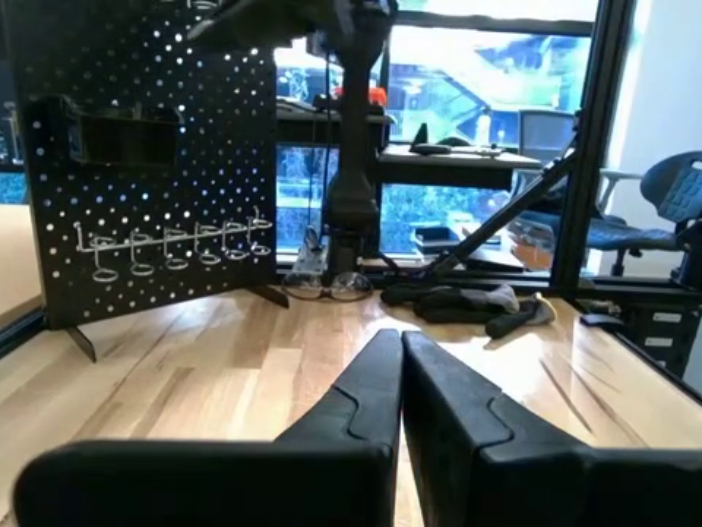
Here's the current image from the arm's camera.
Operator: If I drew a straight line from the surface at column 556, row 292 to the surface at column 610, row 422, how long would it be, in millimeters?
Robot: Around 369 mm, point to point.
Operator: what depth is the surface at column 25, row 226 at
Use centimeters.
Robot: That's 107.5 cm.
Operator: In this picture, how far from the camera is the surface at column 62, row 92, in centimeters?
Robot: That's 46.3 cm.
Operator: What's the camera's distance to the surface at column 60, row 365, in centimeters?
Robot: 48.0 cm.
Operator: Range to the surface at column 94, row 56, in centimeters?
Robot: The depth is 47.5 cm.
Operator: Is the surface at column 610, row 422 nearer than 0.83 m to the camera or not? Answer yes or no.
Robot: Yes
